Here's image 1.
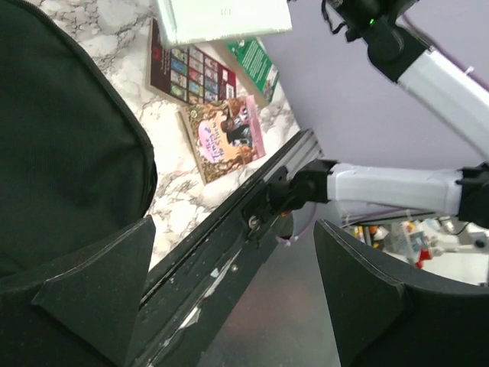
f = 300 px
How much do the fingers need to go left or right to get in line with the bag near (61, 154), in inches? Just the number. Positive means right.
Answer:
-7
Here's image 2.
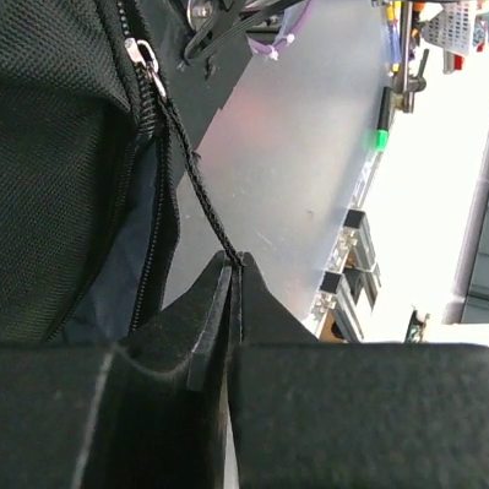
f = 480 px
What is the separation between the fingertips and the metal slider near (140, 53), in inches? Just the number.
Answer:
3
